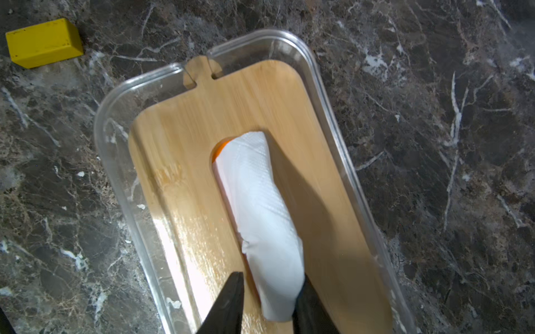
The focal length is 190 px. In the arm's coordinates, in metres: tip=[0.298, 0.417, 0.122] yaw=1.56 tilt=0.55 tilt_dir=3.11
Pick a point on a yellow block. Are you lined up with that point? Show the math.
Yellow block: at (43, 41)
Going straight down, the gripper lands at: (266, 278)
Gap right in the image ≈ -0.221 m
Gap up in the image ≈ 0.176 m
Image right, in the arm's axes = (cos(yaw), sin(yaw)) = (cos(1.56), sin(1.56)) = (0.011, 1.000)
Image up, in the arm's axes = (-sin(yaw), cos(yaw)) = (-1.000, 0.011)
Move = gap right × image right + gap up × image up = -0.221 × (0.011, 1.000) + 0.176 × (-1.000, 0.011) = (-0.178, -0.219) m
Goal = tip + move = (0.298, 0.417) + (-0.178, -0.219) = (0.120, 0.198) m
Length of the move = √((-0.178)² + (-0.219)²) = 0.282 m
Lined up (within 0.02 m)? 0.282 ≥ 0.02, so no
